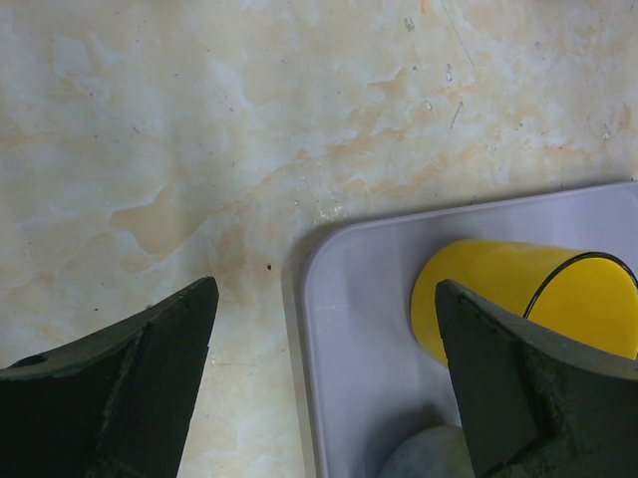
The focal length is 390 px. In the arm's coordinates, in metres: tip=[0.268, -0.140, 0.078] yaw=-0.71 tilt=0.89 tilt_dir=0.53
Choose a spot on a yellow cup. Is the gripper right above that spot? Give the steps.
Yellow cup: pixel (579, 294)
Where the gripper would land: (283, 270)
Error right in the image: about 0.152 m
Error up in the image: about -0.014 m
Image right, in the arm's axes = (cos(yaw), sin(yaw)) = (cos(-0.71), sin(-0.71)) = (0.758, -0.652)
Image up, in the arm's axes = (-sin(yaw), cos(yaw)) = (0.652, 0.758)
Move = error right * image right + error up * image up = 0.152 * (0.758, -0.652) + (-0.014) * (0.652, 0.758) = (0.106, -0.110) m
Goal = tip + move = (0.268, -0.140) + (0.106, -0.110) = (0.374, -0.250) m
Length of the move = sqrt(0.106^2 + (-0.110)^2) = 0.153 m
Lined up (within 0.02 m)? 0.153 >= 0.02, so no
